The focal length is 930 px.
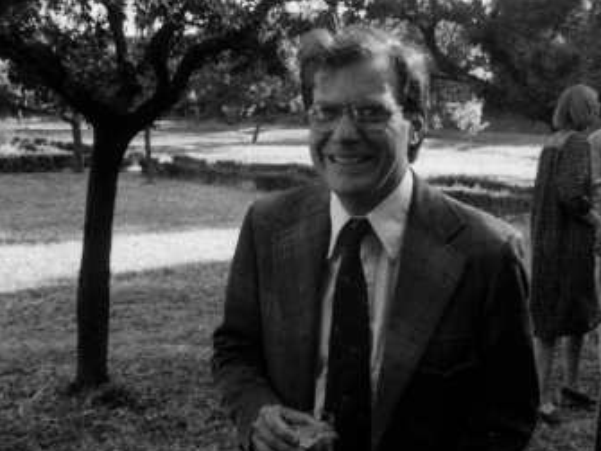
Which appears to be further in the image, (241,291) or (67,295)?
(67,295)

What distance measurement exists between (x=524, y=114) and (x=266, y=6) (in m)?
7.74

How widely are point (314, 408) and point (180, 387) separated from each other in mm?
5506

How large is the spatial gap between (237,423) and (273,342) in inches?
9.7

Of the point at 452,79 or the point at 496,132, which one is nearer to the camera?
the point at 452,79

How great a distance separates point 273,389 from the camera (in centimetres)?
265

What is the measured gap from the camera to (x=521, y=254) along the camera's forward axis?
262 cm

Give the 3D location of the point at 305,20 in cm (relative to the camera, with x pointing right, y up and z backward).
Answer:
(4, 142, -651)

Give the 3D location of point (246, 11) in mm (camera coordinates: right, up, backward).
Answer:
(-359, 1426, -6269)

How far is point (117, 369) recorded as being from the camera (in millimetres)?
8484

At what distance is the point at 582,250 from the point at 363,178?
4148 mm

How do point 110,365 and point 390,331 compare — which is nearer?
point 390,331

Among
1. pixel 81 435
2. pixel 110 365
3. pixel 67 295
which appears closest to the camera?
pixel 81 435

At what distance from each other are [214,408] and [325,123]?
504 cm

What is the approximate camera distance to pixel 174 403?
24.3 ft

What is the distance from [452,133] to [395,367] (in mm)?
59251

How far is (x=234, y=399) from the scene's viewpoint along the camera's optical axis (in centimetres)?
263

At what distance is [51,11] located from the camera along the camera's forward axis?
6638 mm

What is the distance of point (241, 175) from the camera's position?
1359 inches

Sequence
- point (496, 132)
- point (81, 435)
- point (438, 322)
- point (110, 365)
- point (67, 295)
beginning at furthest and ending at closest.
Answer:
1. point (496, 132)
2. point (67, 295)
3. point (110, 365)
4. point (81, 435)
5. point (438, 322)

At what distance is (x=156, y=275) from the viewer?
14.4 m

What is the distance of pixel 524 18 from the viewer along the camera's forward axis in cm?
1281

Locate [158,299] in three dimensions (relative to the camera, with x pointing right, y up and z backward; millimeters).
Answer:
(-1887, -980, -12431)
